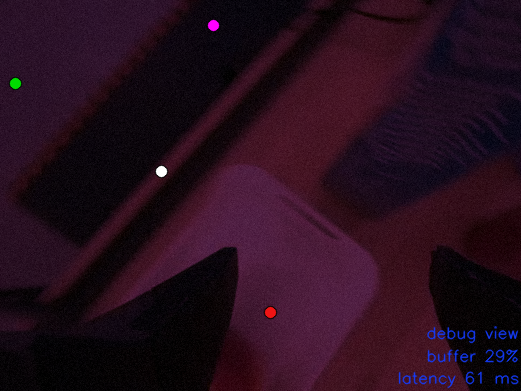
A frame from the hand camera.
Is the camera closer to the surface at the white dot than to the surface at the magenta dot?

Yes.

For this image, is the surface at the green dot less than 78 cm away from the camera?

No.

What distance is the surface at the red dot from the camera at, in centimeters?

Roughly 30.6 cm.

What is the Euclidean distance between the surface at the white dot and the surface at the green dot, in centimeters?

Roughly 118.8 cm.

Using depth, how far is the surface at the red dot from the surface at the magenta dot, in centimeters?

Roughly 29.5 cm.

